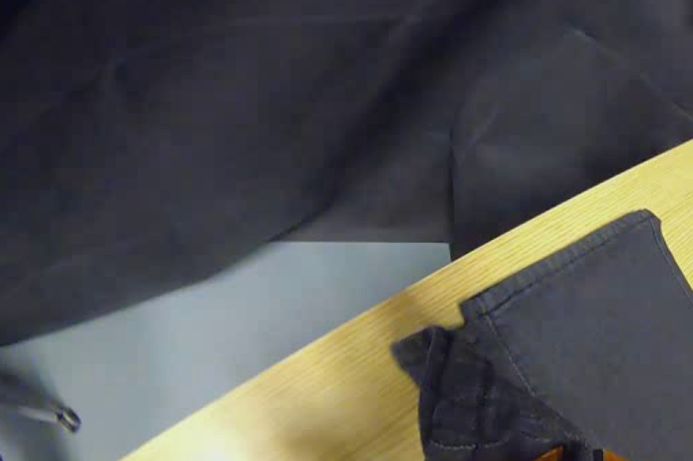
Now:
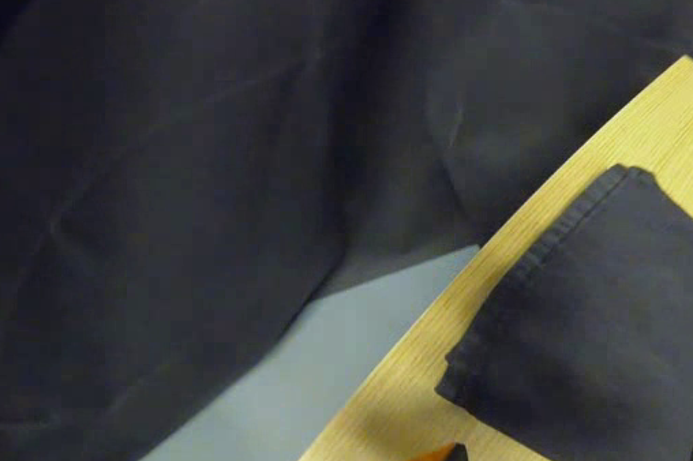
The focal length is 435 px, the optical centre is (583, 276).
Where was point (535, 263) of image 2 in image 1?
[561, 254]
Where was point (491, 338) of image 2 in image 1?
[513, 299]
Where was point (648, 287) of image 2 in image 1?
[633, 301]
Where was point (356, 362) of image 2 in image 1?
[295, 312]
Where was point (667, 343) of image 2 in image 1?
[634, 347]
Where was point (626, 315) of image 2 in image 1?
[612, 316]
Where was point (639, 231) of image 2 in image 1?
[639, 257]
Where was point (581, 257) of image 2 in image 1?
[595, 261]
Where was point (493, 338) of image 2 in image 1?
[514, 299]
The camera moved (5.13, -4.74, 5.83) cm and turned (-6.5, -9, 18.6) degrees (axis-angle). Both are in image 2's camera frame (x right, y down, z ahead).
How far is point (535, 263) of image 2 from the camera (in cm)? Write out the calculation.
Match in image 1: (561, 254)
Lens distortion: small
With the camera's turn undone = (561, 254) rotated by (6.5, 9, -18.6) degrees = (614, 202)
Shift in x = 614 - 535 = 79 px
Pixels from centre = 614 - 583 = 31 px
Depth = (focal length · move right - pixels from centre · move ahead) / shift = (435 · 5.13 - 31 · 5.83) / 79 = (2231.55 - 180.73) / 79 = 2050.82 / 79 = 26.0 cm
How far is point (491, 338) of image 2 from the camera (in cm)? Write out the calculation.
Match in image 1: (513, 299)
Lens distortion: too large to triangulate
Depth ≈ 23.3 cm
